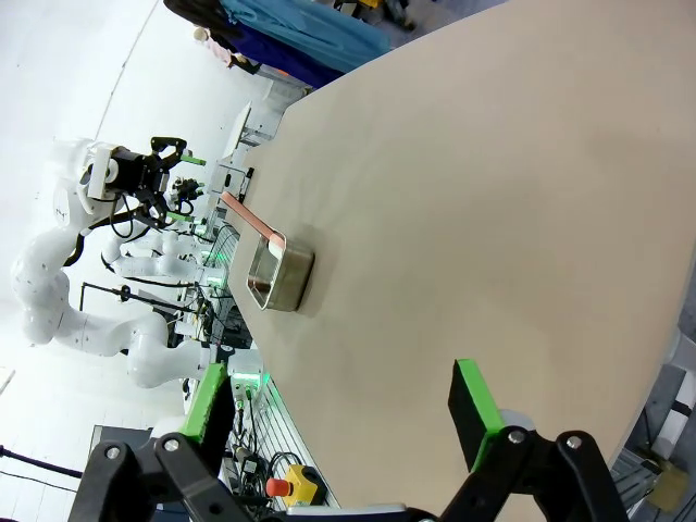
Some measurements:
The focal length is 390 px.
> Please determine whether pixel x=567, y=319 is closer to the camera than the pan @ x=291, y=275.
Yes
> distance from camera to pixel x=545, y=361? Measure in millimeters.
Depth: 239 mm.
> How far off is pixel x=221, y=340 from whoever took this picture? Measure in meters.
Close to 2.161 m.
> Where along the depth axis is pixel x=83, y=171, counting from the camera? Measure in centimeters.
54.8 cm.
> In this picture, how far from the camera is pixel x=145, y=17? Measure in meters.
Pixel x=145, y=17 sits about 3.950 m away.
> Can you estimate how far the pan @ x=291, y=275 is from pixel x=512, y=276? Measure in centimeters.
roughly 38.8 cm
